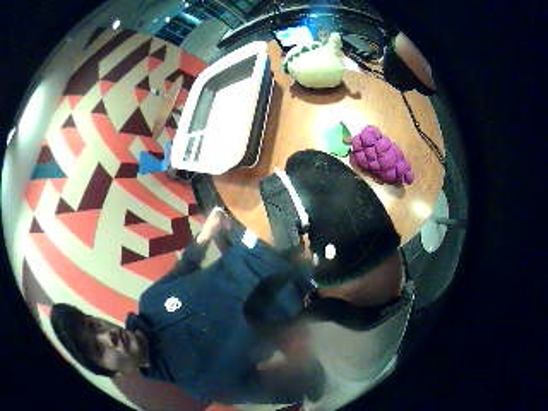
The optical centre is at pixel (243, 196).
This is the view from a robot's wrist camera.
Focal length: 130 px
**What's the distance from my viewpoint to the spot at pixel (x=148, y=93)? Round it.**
1.8 meters

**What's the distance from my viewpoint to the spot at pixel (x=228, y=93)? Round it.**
0.4 meters

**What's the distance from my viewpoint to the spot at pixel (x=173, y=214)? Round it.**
1.8 meters

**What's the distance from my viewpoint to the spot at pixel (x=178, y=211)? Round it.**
1.9 meters

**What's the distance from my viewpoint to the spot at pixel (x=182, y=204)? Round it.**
2.1 meters

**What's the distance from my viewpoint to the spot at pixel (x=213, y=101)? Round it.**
0.4 meters

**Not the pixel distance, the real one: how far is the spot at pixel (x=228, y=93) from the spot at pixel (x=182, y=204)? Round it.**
2.0 meters

